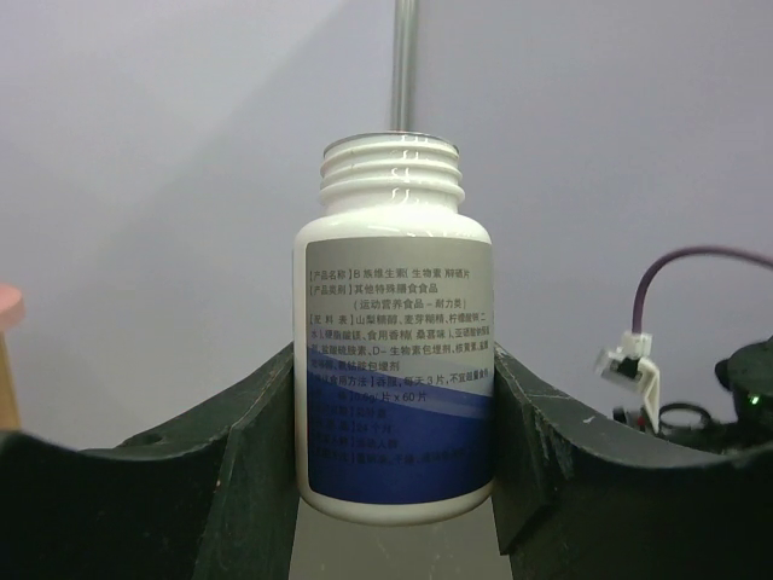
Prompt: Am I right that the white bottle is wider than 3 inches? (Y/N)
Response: N

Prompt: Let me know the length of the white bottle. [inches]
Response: roughly 3.3 inches

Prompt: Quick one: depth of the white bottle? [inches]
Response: roughly 3.8 inches

